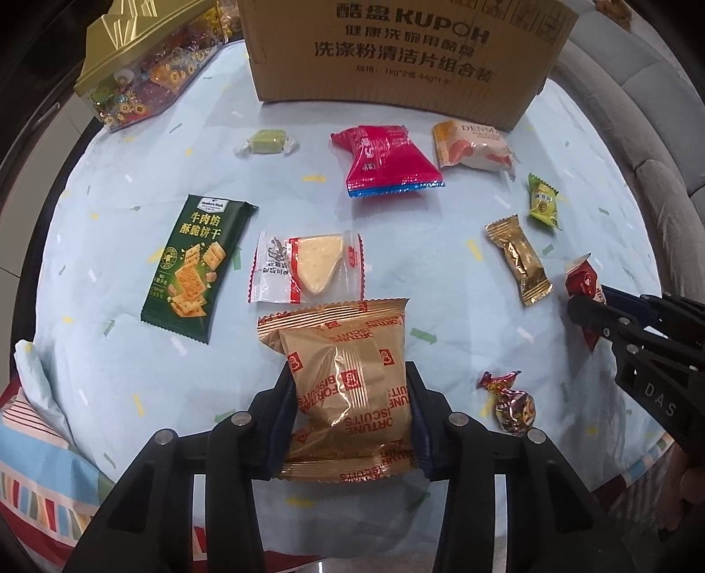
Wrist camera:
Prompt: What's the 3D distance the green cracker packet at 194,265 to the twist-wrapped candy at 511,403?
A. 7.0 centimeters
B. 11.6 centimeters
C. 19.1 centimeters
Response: C

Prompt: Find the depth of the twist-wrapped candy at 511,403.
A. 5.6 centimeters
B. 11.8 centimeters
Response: B

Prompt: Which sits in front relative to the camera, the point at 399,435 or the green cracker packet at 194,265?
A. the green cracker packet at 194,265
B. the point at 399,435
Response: B

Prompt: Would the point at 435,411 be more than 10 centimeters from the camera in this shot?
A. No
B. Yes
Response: A

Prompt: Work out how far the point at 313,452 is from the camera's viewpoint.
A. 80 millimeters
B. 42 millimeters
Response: A

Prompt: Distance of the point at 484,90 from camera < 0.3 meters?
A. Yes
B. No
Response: A

